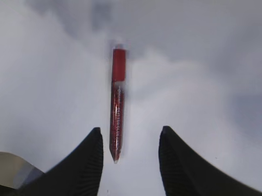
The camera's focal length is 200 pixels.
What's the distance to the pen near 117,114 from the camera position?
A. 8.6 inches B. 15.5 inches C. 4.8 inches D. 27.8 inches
A
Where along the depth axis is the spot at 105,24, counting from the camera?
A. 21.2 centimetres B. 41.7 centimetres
A
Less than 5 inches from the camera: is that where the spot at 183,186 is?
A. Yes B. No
A
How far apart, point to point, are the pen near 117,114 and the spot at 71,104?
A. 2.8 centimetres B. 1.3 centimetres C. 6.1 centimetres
C
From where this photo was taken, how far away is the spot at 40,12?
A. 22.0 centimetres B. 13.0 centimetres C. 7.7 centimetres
A
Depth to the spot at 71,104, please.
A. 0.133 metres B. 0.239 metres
B
